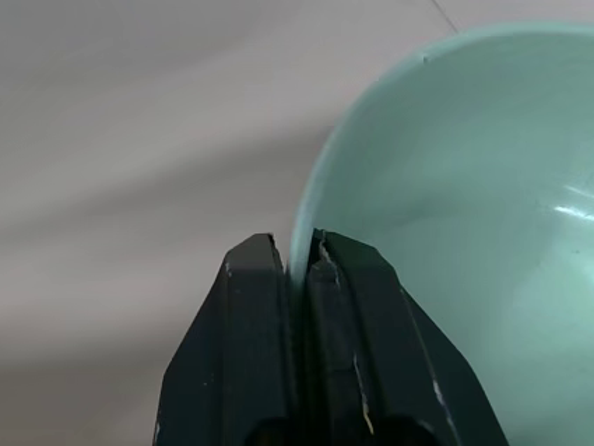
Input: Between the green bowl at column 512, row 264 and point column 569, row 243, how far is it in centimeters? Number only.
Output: 1.6
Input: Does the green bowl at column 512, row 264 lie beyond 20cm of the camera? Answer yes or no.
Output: No.
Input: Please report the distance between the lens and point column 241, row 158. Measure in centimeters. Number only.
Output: 17.5
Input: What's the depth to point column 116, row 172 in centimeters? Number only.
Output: 16.2
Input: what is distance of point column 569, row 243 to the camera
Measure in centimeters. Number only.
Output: 14.5
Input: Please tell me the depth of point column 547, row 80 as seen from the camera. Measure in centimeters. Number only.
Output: 12.0
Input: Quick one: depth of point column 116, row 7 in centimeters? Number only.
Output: 18.2
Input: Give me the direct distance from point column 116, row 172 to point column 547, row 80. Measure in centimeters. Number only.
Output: 11.6
